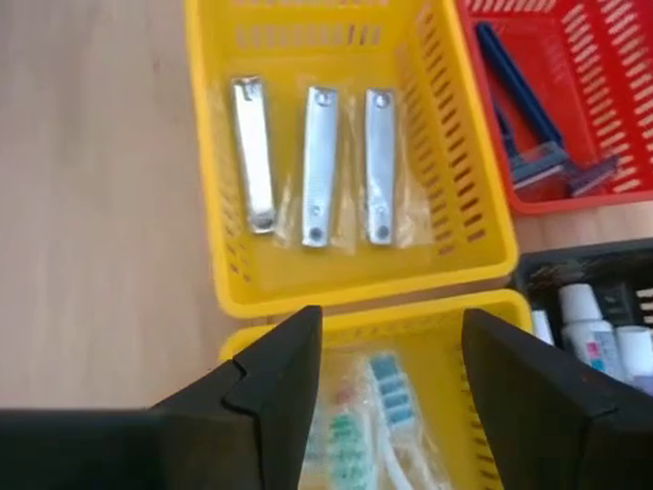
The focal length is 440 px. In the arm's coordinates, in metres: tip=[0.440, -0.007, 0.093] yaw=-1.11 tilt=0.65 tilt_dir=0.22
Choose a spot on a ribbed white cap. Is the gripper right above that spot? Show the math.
Ribbed white cap: pixel (637, 347)
Where the gripper would land: (361, 338)
Error right in the picture ≈ 0.136 m
Error up in the picture ≈ -0.001 m
Picture right, in the arm's axes = (cos(yaw), sin(yaw)) = (cos(-1.11), sin(-1.11)) = (0.445, -0.896)
Picture up, in the arm's axes = (-sin(yaw), cos(yaw)) = (0.896, 0.445)
Move = error right · picture right + error up · picture up = 0.136 · (0.445, -0.896) + (-0.001) · (0.896, 0.445) = (0.060, -0.122) m
New position = tip + move = (0.440, -0.007) + (0.060, -0.122) = (0.500, -0.129) m
Length of the move = √(0.060² + (-0.122)²) = 0.136 m
Lined up (within 0.02 m)? 0.136 ≥ 0.02, so no
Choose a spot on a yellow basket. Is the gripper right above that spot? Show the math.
Yellow basket: pixel (380, 42)
Where the gripper would land: (361, 338)
Error right in the picture ≈ 0.015 m
Error up in the picture ≈ 0.159 m
Picture right, in the arm's axes = (cos(yaw), sin(yaw)) = (cos(-1.11), sin(-1.11)) = (0.445, -0.896)
Picture up, in the arm's axes = (-sin(yaw), cos(yaw)) = (0.896, 0.445)
Move = error right · picture right + error up · picture up = 0.015 · (0.445, -0.896) + 0.159 · (0.896, 0.445) = (0.149, 0.057) m
New position = tip + move = (0.440, -0.007) + (0.149, 0.057) = (0.589, 0.050) m
Length of the move = √(0.149² + 0.057²) = 0.160 m
Lined up (within 0.02 m)? 0.160 ≥ 0.02, so no
